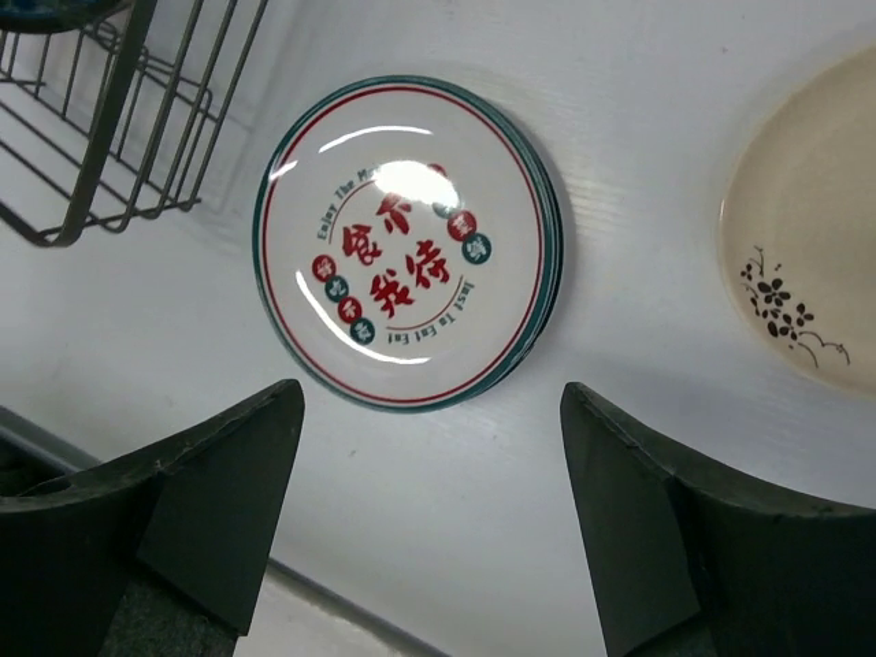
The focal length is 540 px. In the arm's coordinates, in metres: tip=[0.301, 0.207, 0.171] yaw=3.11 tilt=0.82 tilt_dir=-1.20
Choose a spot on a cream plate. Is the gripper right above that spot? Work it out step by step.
Cream plate: at (808, 262)
Spot straight below the gripper: (544, 330)
Offset right in the picture ≈ 0.116 m
Offset up in the picture ≈ 0.036 m
Picture right, in the arm's axes = (cos(yaw), sin(yaw)) = (cos(3.11), sin(3.11)) = (-1.000, 0.032)
Picture up, in the arm's axes = (-sin(yaw), cos(yaw)) = (-0.032, -1.000)
Move = offset right × picture right + offset up × picture up = 0.116 × (-1.000, 0.032) + 0.036 × (-0.032, -1.000) = (-0.117, -0.032) m
Target = tip + move = (0.301, 0.207) + (-0.117, -0.032) = (0.184, 0.175) m
Length of the move = √((-0.117)² + (-0.032)²) = 0.121 m
Lined up (within 0.02 m)? 0.121 ≥ 0.02, so no
